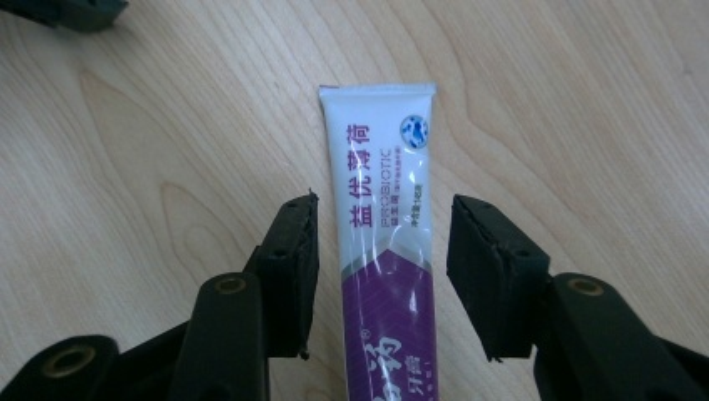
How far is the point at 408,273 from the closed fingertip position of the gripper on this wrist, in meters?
0.028

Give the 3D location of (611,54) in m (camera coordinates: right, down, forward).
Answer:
(0.114, -0.065, 0.159)

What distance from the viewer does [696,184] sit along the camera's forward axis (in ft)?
0.518

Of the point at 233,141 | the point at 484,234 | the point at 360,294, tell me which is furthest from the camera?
the point at 233,141

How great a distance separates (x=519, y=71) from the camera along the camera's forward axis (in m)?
0.156

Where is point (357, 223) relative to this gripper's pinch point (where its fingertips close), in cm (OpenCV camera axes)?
(-0.8, 0.1, 1.4)

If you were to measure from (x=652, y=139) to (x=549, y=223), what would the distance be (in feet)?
0.201

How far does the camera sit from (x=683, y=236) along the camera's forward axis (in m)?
0.156

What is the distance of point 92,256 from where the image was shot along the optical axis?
0.138m

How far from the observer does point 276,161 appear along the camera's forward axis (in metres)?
0.146

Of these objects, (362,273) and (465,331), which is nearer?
(362,273)

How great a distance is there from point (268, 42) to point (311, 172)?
0.187ft

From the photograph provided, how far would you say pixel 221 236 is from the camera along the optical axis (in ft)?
0.465

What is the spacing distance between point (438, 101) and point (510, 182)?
46mm

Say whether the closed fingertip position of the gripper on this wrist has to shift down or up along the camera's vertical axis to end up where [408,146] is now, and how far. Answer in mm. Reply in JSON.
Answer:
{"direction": "up", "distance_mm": 27}

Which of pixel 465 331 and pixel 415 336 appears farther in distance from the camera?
pixel 465 331

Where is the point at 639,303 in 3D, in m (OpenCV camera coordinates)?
(0.121, 0.044, 0.152)

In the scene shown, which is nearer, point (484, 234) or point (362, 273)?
point (484, 234)

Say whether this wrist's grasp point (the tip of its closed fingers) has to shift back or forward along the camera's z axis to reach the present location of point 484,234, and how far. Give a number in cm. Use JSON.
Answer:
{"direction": "back", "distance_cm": 3.6}

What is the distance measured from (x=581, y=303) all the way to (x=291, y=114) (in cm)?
11.9

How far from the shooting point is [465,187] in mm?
150

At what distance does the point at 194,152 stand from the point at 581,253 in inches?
6.45

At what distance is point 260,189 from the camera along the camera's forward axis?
0.144m

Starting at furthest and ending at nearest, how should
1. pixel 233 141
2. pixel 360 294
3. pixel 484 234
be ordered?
pixel 233 141
pixel 360 294
pixel 484 234

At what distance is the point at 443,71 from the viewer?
0.153 m

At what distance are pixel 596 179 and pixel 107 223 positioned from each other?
0.200 meters

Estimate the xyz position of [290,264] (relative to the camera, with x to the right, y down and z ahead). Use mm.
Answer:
(-12, 12, 68)
